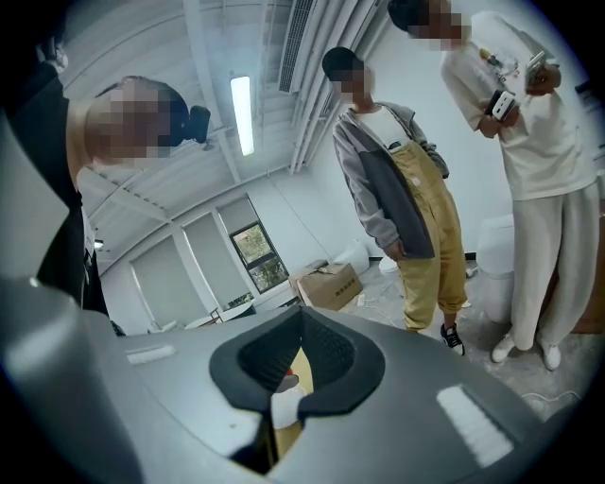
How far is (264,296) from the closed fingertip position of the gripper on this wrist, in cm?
288.8

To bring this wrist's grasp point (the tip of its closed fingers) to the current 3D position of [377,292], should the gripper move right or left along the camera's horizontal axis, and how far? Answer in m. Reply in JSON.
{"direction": "right", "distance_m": 0.971}

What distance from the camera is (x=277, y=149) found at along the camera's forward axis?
8.418 ft

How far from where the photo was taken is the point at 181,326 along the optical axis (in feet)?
7.334

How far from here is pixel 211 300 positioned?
2517mm

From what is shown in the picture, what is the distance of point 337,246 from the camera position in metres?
3.102

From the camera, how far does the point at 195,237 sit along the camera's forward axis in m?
2.657

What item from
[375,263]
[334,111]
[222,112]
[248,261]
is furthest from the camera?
[248,261]

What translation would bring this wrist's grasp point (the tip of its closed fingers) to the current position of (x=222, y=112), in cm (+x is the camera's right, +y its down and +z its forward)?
(-96.9, -157.0, 117.1)

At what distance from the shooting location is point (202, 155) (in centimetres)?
172.1

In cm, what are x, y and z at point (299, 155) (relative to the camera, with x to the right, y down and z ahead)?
(-7.3, -162.2, 260.9)

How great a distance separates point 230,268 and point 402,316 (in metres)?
2.956

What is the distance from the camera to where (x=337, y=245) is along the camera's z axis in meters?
3.104

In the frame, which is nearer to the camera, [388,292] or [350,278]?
[388,292]

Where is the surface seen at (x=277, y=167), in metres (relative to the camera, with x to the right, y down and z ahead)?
(-0.551, -1.514, 2.909)

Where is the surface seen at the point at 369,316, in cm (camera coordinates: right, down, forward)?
(71.2, 84.7, 134.9)

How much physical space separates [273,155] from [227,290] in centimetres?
295.7

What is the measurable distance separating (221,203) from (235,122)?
1.921 metres

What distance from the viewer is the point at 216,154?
1863mm

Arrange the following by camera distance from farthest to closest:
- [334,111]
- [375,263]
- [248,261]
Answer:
[248,261] > [375,263] > [334,111]

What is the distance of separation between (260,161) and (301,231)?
168.1cm

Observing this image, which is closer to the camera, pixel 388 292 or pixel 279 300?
pixel 388 292

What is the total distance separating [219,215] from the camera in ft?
9.342

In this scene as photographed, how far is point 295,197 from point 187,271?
282.9 centimetres

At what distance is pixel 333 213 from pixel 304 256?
1.161m

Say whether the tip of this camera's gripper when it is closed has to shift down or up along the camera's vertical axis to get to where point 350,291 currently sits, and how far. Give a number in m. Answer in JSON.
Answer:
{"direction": "down", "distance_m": 0.696}

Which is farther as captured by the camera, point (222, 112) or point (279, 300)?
point (279, 300)
